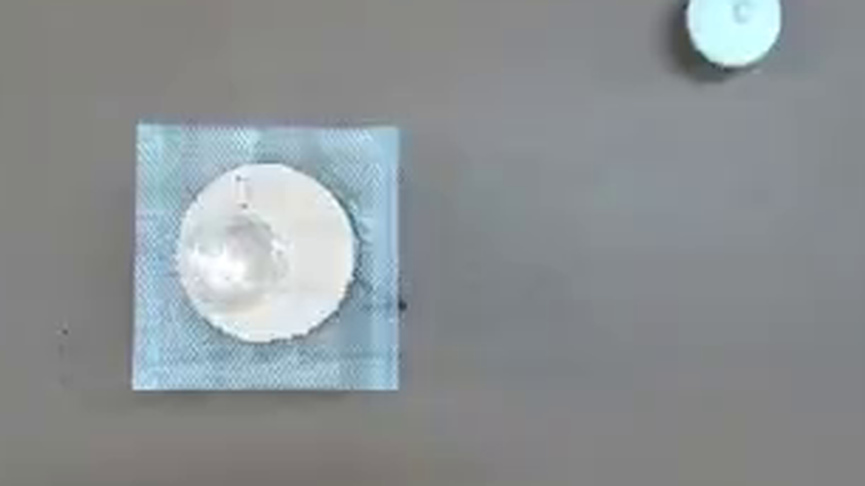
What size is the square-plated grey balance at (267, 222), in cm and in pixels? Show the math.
Real size ≈ 12.3 cm
Edge pixels: (267, 128), (267, 388)
Size in the image = 388 - 128 = 260 px
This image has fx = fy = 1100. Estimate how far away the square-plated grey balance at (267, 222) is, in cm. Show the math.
Depth = focal length × real size / size in the image = 1100 × 12.3 / 260 = 52.0 cm
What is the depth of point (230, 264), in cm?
51.1
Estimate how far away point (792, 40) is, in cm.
63.1
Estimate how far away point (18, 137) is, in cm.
64.3
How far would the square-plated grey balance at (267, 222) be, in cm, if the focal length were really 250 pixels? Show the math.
Depth = focal length × real size / size in the image = 250 × 12.3 / 260 = 11.8 cm
